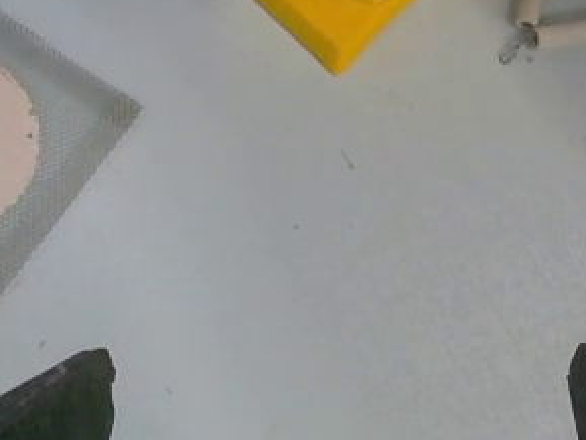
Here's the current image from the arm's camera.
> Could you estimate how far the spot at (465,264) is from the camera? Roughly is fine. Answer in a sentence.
The scene depth at the spot at (465,264) is 0.35 m.
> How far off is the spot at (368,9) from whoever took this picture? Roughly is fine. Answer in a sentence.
The image puts the spot at (368,9) at a depth of 0.37 m.
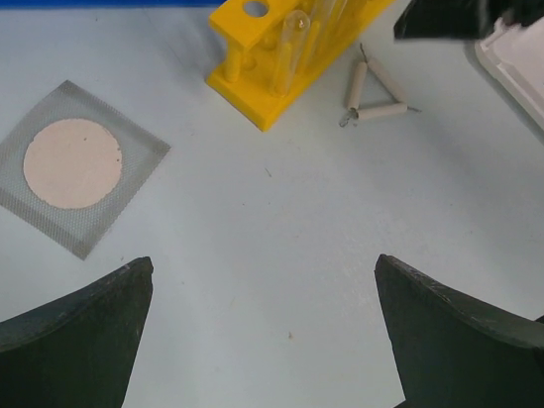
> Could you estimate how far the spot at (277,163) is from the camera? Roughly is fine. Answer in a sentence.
The scene depth at the spot at (277,163) is 0.37 m.
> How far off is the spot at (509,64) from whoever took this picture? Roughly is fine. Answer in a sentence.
The image puts the spot at (509,64) at a depth of 0.43 m.
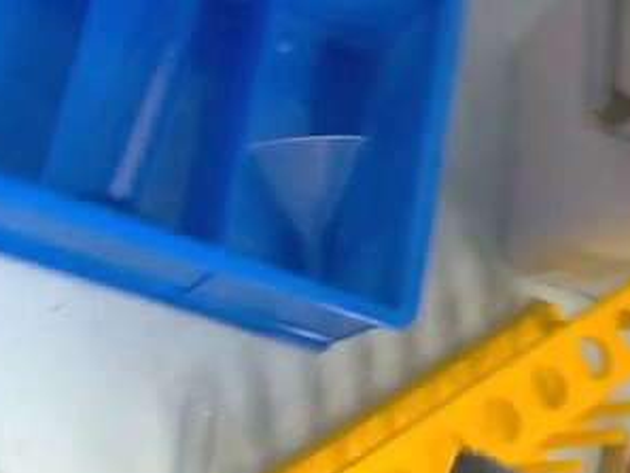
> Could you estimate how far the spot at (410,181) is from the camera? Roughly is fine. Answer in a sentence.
The scene depth at the spot at (410,181) is 0.41 m.
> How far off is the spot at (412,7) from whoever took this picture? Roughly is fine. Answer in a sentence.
The image puts the spot at (412,7) at a depth of 0.46 m.
